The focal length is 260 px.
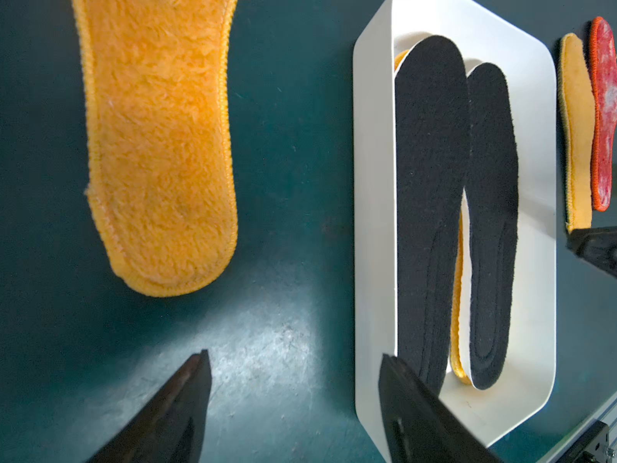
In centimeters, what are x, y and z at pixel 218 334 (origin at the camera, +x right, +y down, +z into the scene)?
(-4.6, 4.9, 13.0)

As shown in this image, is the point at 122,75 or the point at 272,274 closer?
the point at 122,75

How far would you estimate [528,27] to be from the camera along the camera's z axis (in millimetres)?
270

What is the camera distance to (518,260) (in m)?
0.232

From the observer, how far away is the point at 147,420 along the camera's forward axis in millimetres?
64

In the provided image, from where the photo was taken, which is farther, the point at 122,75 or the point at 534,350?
the point at 534,350

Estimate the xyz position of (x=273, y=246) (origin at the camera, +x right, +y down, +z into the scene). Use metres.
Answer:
(-0.020, 0.008, 0.143)

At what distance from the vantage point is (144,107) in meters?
0.105

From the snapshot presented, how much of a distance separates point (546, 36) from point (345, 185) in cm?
32.1

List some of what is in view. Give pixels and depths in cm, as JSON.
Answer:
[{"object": "fuzzy orange insole", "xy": [159, 139], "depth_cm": 10.8}]

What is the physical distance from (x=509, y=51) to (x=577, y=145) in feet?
0.677

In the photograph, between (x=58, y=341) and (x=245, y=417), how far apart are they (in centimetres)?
9.3

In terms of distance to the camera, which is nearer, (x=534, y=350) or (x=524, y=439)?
(x=534, y=350)

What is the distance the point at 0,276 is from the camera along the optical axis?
0.297 ft

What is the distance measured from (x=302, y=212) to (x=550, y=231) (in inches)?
8.43

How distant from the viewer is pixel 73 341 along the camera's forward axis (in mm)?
102

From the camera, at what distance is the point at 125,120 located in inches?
4.03

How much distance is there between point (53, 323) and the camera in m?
0.099
